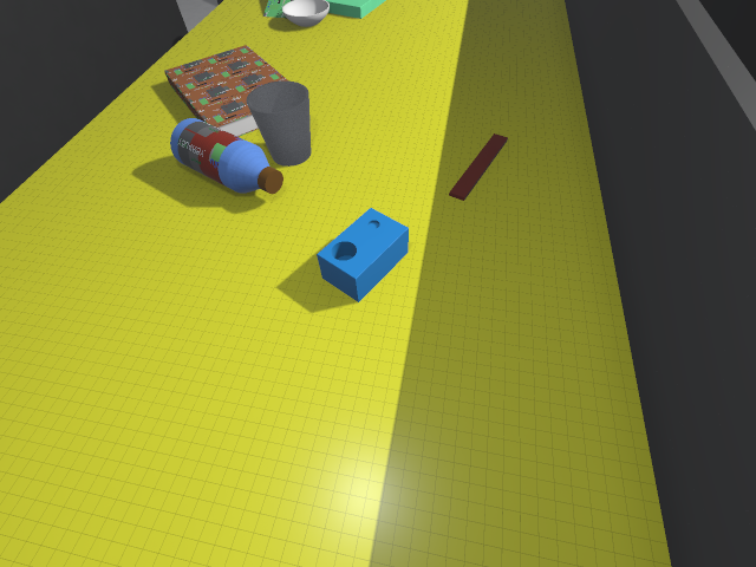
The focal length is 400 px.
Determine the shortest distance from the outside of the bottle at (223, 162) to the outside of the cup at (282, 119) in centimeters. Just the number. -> 1.9
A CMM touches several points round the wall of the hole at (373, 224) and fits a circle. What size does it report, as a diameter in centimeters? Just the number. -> 1.3
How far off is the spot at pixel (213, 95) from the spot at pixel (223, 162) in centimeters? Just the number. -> 22.6
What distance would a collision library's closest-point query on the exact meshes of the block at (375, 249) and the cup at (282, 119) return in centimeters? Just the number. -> 16.3
